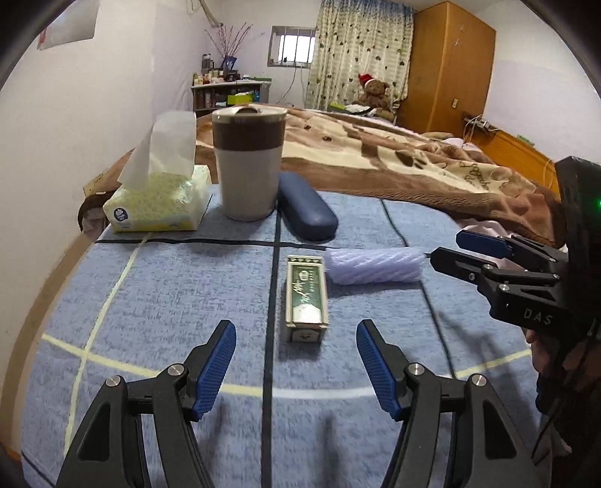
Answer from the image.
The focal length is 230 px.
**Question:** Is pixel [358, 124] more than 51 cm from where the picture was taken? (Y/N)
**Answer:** Y

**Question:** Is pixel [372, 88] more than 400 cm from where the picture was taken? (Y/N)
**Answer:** N

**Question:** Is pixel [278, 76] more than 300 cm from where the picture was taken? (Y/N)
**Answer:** N

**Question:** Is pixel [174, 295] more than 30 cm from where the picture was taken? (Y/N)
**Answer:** N

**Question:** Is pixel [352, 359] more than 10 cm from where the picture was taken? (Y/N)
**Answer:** Y

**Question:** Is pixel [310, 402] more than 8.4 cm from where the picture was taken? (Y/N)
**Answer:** Y

